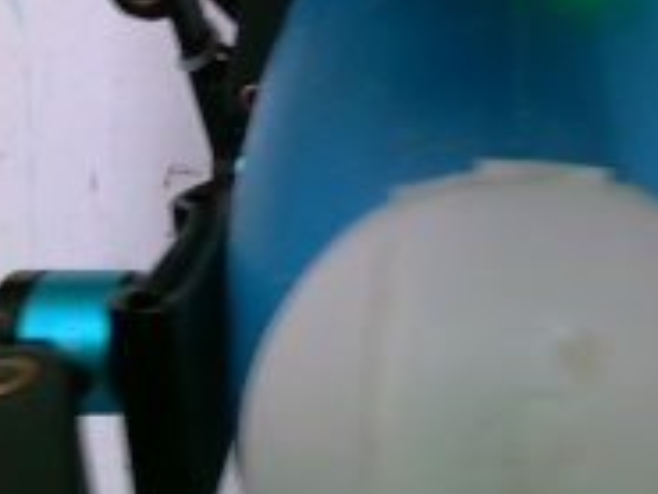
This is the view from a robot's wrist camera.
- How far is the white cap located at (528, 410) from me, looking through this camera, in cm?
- Roughly 5.8 centimetres.
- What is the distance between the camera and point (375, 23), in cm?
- Roughly 8.1 centimetres.
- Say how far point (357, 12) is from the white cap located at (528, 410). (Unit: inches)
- Roughly 1.8 inches.
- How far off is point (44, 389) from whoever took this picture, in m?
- Roughly 0.073 metres.
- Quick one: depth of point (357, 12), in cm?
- Roughly 8.2 centimetres.
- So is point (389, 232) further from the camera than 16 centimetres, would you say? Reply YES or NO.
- NO.
